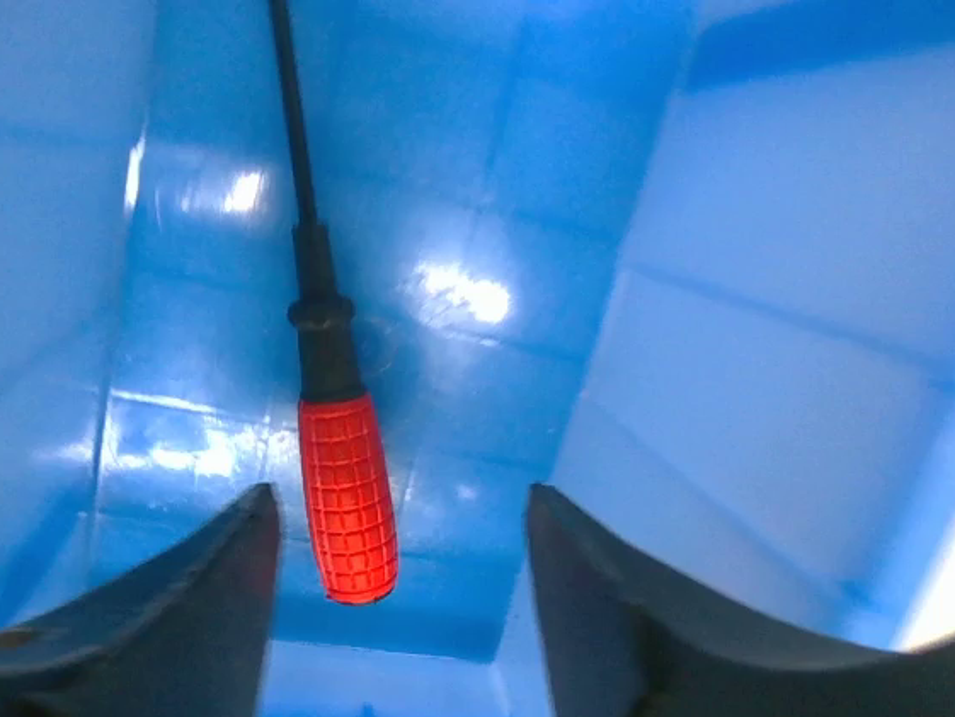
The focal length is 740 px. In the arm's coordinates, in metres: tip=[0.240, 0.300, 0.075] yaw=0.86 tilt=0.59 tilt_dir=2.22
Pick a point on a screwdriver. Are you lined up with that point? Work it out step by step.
Screwdriver: at (344, 458)
Spot straight below the gripper: (386, 441)
Error right in the image ≈ -0.011 m
Error up in the image ≈ -0.001 m
Image right, in the arm's axes = (cos(yaw), sin(yaw)) = (cos(0.86), sin(0.86)) = (0.652, 0.758)
Image up, in the arm's axes = (-sin(yaw), cos(yaw)) = (-0.758, 0.652)
Move = error right × image right + error up × image up = -0.011 × (0.652, 0.758) + (-0.001) × (-0.758, 0.652) = (-0.006, -0.009) m
Target = tip + move = (0.240, 0.300) + (-0.006, -0.009) = (0.234, 0.291) m
Length of the move = √((-0.006)² + (-0.009)²) = 0.011 m
Lined up (within 0.02 m)? 0.011 < 0.02, so yes
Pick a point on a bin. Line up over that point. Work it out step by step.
Bin: at (715, 217)
Spot straight below the gripper: (386, 441)
Error right in the image ≈ 0.070 m
Error up in the image ≈ 0.055 m
Image right, in the arm's axes = (cos(yaw), sin(yaw)) = (cos(0.86), sin(0.86)) = (0.652, 0.758)
Image up, in the arm's axes = (-sin(yaw), cos(yaw)) = (-0.758, 0.652)
Move = error right × image right + error up × image up = 0.070 × (0.652, 0.758) + 0.055 × (-0.758, 0.652) = (0.004, 0.089) m
Target = tip + move = (0.240, 0.300) + (0.004, 0.089) = (0.244, 0.389) m
Length of the move = √(0.004² + 0.089²) = 0.089 m
Lined up before moving (within 0.02 m)? 0.089 ≥ 0.02, so no
